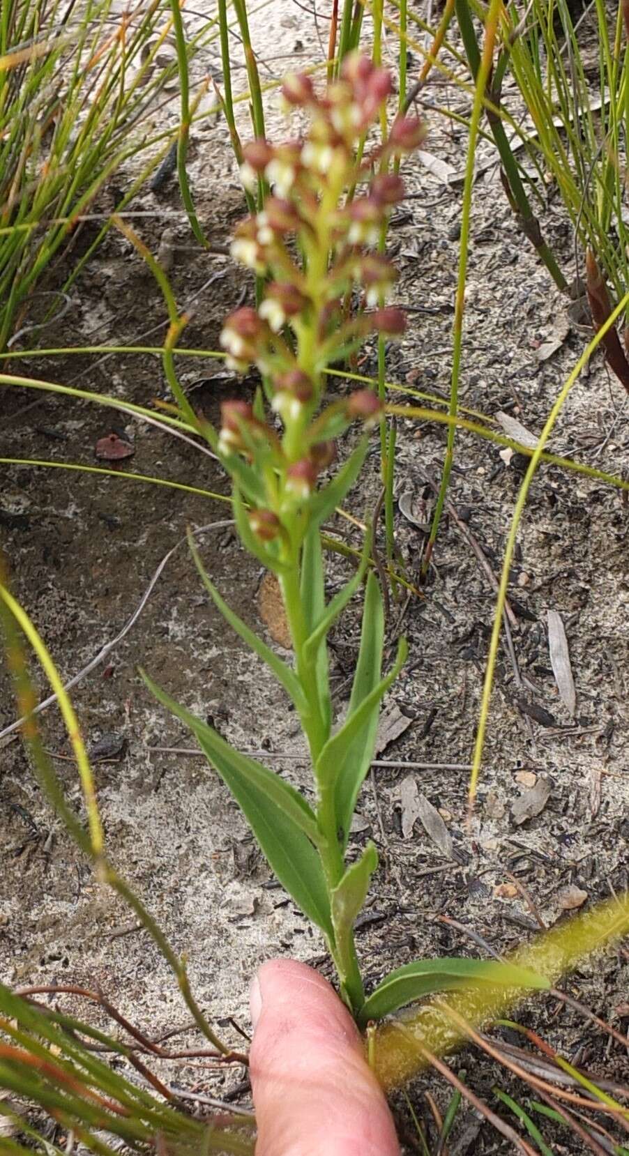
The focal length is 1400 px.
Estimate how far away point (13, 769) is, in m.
0.298
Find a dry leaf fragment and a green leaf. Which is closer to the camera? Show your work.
Dry leaf fragment: at (561, 660), depth ≈ 30.1 cm
Green leaf: at (358, 694), depth ≈ 21.9 cm
Depths: 21.9 < 30.1
Answer: green leaf
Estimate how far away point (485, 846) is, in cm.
28.2
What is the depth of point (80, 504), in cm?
33.1
